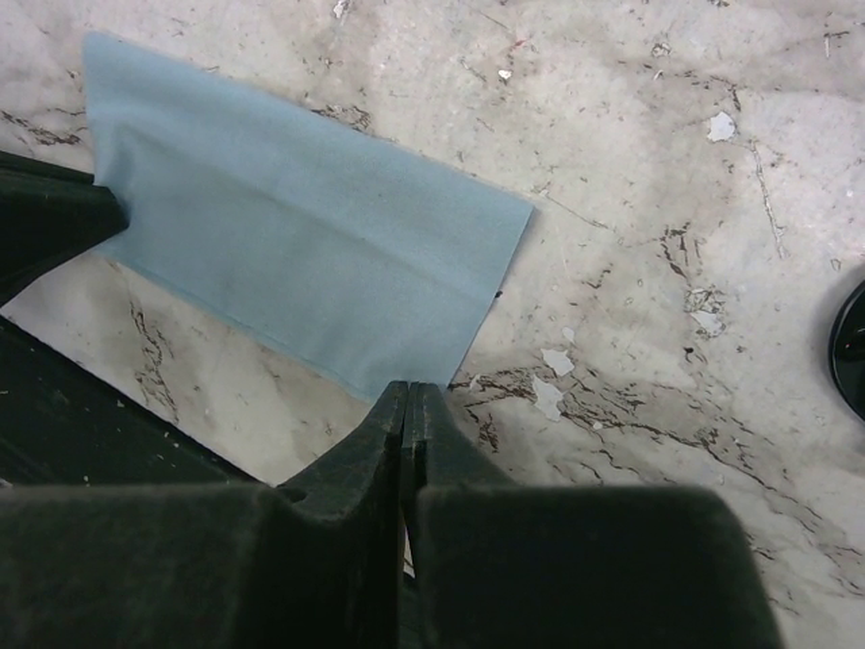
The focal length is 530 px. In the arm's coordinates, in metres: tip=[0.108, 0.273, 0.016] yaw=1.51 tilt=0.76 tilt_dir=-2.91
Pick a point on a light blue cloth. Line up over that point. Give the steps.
Light blue cloth: at (356, 253)
Spot straight below the gripper: (415, 388)
Gap right in the image ≈ -0.016 m
Gap up in the image ≈ 0.038 m
Image right, in the arm's axes = (cos(yaw), sin(yaw)) = (cos(1.51), sin(1.51)) = (0.061, 0.998)
Image up, in the arm's axes = (-sin(yaw), cos(yaw)) = (-0.998, 0.061)
Move = gap right · image right + gap up · image up = -0.016 · (0.061, 0.998) + 0.038 · (-0.998, 0.061) = (-0.039, -0.014) m
Target = tip + move = (0.108, 0.273) + (-0.039, -0.014) = (0.069, 0.259) m
Length of the move = √((-0.039)² + (-0.014)²) = 0.041 m
Lined up to begin with (within 0.02 m)? 0.041 ≥ 0.02, so no
